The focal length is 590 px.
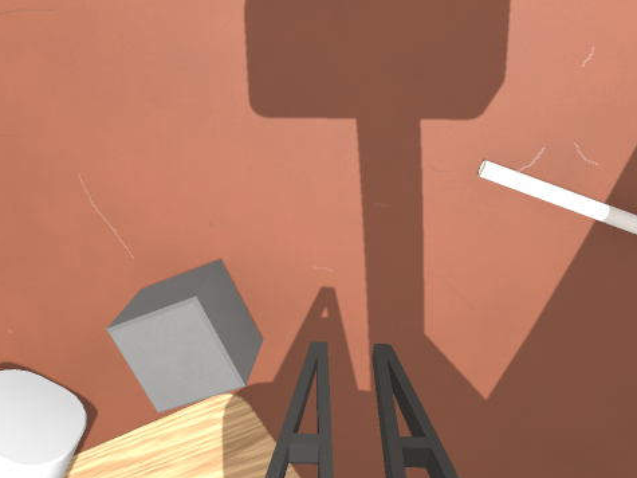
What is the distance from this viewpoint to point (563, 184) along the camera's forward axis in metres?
0.174

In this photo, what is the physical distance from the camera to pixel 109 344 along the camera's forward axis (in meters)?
0.214

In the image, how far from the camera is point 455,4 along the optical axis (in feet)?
0.521

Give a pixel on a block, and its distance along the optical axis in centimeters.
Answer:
(188, 337), 17.4 centimeters

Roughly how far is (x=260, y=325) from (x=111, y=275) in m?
0.055

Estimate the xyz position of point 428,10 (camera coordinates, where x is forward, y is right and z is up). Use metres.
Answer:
(0.160, 0.030, 0.062)

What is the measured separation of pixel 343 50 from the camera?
0.166 meters

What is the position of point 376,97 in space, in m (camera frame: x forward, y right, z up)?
(0.170, 0.017, 0.041)

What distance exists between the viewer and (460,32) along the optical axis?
0.161 meters

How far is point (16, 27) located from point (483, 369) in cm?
18.5

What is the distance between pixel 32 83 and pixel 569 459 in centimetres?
22.0

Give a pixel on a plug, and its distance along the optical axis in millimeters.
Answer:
[4,454], 189 millimeters

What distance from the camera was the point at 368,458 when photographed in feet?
0.722

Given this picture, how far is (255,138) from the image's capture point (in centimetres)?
17.9

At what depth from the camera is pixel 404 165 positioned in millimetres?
177

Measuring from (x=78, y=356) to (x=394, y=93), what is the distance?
0.492ft
